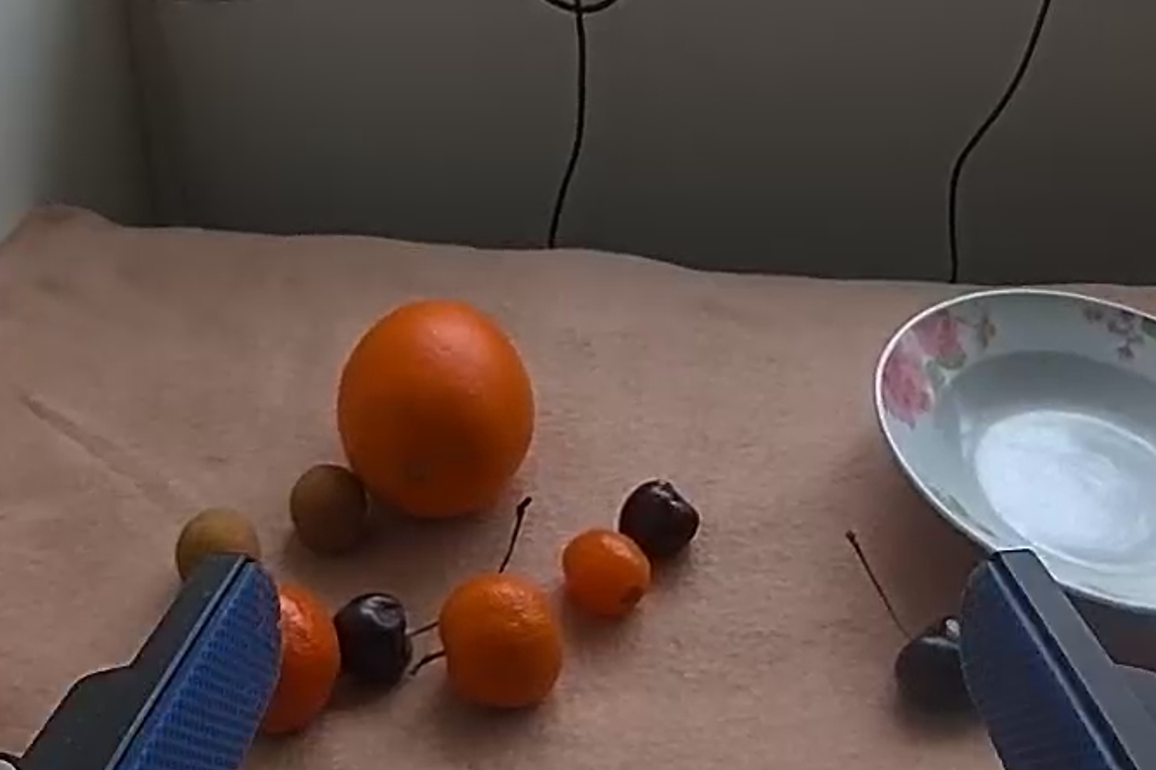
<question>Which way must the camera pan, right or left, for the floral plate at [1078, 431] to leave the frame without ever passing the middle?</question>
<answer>left</answer>
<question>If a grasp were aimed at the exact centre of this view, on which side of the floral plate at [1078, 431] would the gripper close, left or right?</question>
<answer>left</answer>
